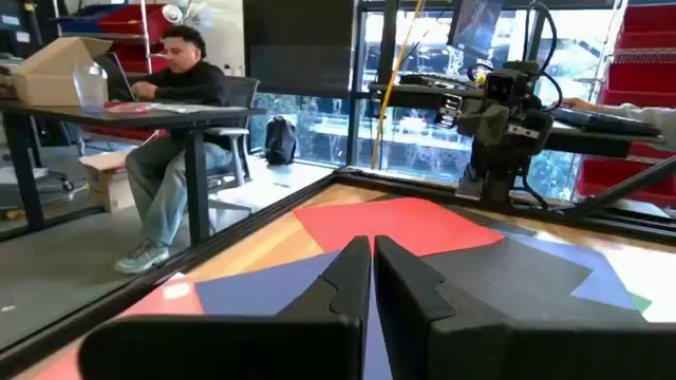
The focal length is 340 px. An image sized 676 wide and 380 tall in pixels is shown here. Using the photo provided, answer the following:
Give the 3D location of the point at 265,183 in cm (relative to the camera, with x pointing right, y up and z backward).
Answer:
(-70.0, 9.6, -318.0)

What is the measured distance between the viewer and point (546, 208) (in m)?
0.701

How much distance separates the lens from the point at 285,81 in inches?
140.64

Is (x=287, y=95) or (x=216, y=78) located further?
(x=287, y=95)

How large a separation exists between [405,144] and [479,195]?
112.86 inches

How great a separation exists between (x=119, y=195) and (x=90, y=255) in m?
0.722

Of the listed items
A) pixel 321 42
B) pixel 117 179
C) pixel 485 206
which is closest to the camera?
pixel 485 206

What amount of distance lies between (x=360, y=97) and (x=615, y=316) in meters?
3.284

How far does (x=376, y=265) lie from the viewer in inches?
3.17

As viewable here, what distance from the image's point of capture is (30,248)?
1903mm

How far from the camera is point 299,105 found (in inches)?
150.45

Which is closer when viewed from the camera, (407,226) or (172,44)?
(407,226)

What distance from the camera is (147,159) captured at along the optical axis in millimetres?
1904

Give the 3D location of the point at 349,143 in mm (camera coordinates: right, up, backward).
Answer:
(86, 532, -3607)

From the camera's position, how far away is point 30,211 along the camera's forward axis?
2.098 m

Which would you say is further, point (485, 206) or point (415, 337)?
point (485, 206)

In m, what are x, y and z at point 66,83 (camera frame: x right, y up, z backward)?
(-0.934, 0.373, -1.148)

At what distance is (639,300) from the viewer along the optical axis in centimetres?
43.7

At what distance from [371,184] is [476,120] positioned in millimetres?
319

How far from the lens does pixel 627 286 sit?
1.542ft

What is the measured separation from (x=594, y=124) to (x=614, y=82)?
6.301 ft

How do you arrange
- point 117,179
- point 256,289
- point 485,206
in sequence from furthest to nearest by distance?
point 117,179 → point 485,206 → point 256,289

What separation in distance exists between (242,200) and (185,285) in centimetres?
237.2
